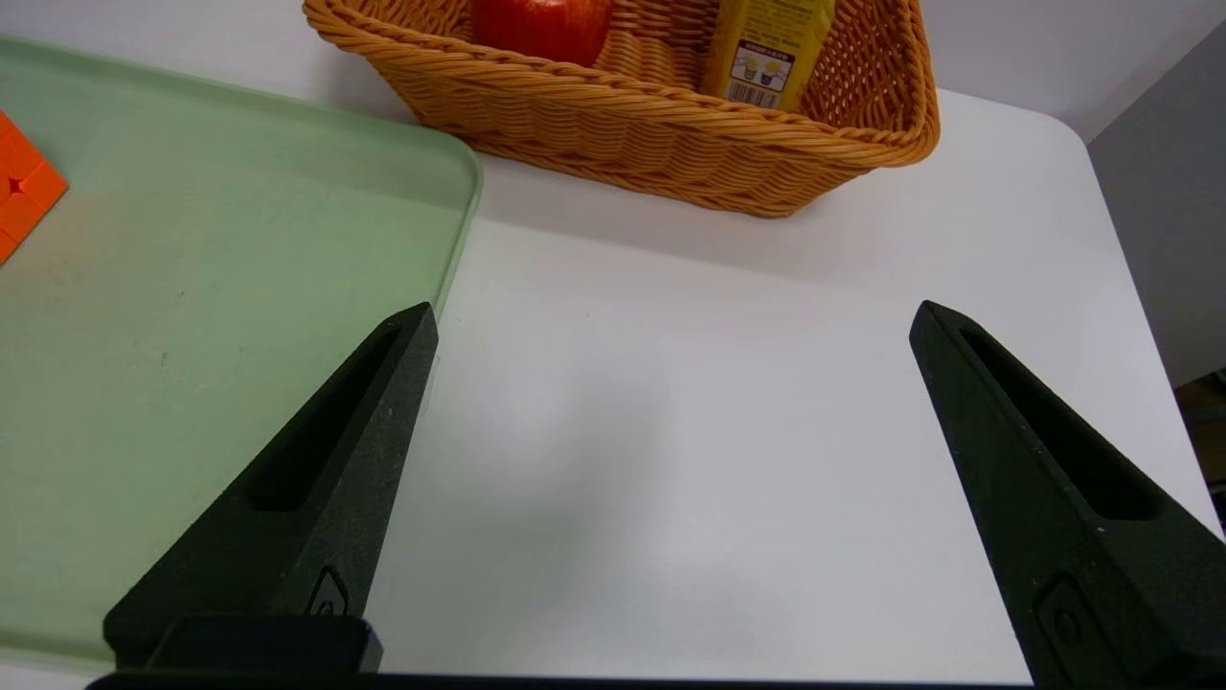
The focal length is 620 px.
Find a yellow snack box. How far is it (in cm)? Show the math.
Position in the image: (772, 32)
Edges: (713, 36), (816, 57)
Apparent size = sqrt((816 - 713)^2 + (57 - 36)^2) = 105 px
Real size ≈ 5.8 cm
Distance = focal length * real size / apparent size = 620 * 5.8 / 105 = 34.2 cm
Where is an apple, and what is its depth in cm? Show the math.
Position in the image: (556, 30)
Edges: (474, 33), (606, 33)
Apparent size = 606 - 474 = 132 px
Real size ≈ 7.0 cm
Distance = focal length * real size / apparent size = 620 * 7.0 / 132 = 32.9 cm
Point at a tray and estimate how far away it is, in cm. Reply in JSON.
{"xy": [253, 226], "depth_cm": 30.1}
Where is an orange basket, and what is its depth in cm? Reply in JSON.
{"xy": [610, 123], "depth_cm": 29.8}
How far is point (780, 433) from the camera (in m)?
0.295
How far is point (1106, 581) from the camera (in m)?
0.068
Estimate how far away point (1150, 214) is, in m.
0.608
